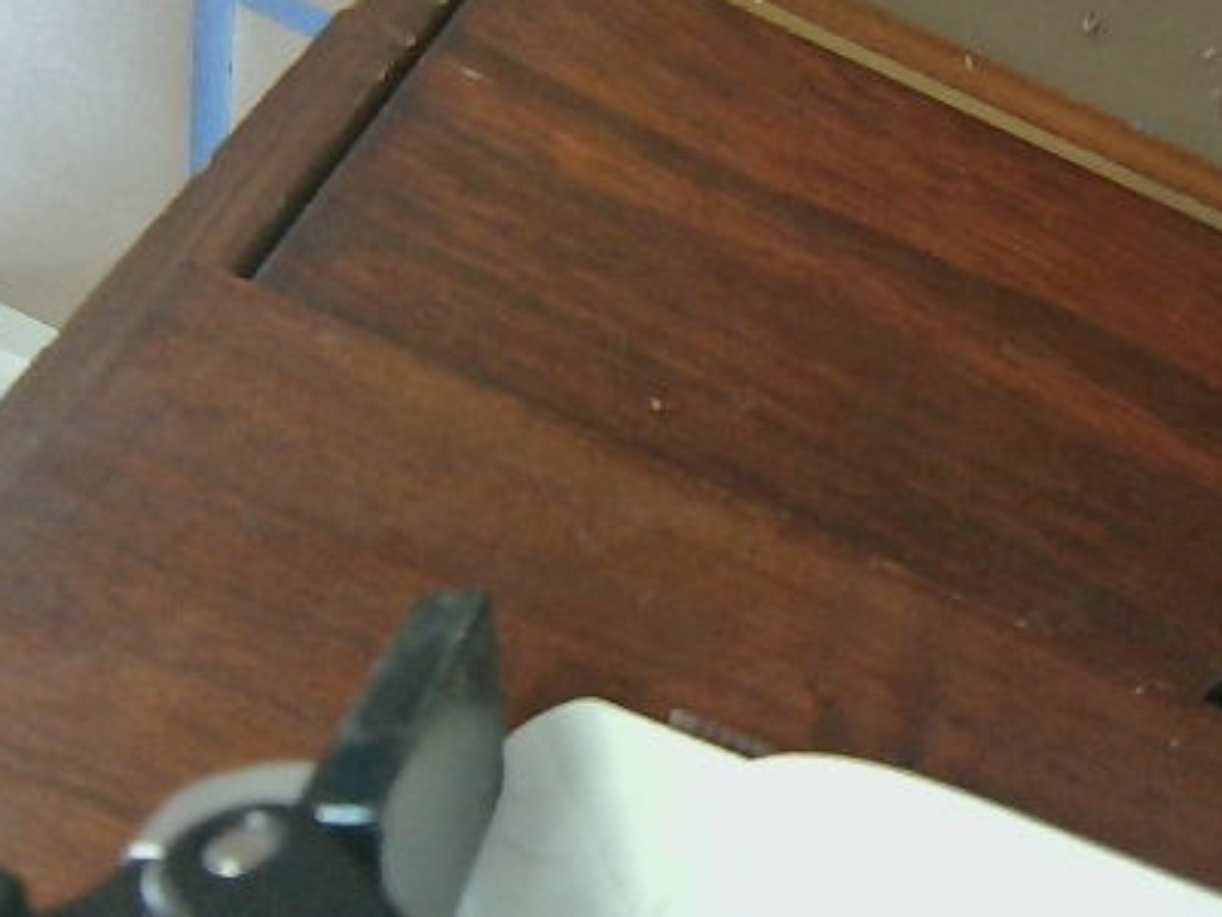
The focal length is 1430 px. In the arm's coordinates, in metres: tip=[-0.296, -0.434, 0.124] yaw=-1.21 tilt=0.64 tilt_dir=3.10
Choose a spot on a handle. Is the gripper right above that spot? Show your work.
Handle: pixel (737, 872)
Spot straight below the gripper: (921, 600)
Error right in the image ~ -0.011 m
Error up in the image ~ -0.002 m
Image right, in the arm's axes = (cos(yaw), sin(yaw)) = (cos(-1.21), sin(-1.21)) = (0.353, -0.936)
Image up, in the arm's axes = (-sin(yaw), cos(yaw)) = (0.936, 0.353)
Move = error right * image right + error up * image up = -0.011 * (0.353, -0.936) + (-0.002) * (0.936, 0.353) = (-0.006, 0.010) m
Target = tip + move = (-0.296, -0.434) + (-0.006, 0.010) = (-0.302, -0.424) m
Length of the move = sqrt((-0.006)**2 + 0.010**2) = 0.012 m
Lined up (within 0.02 m)? 0.012 < 0.02, so yes
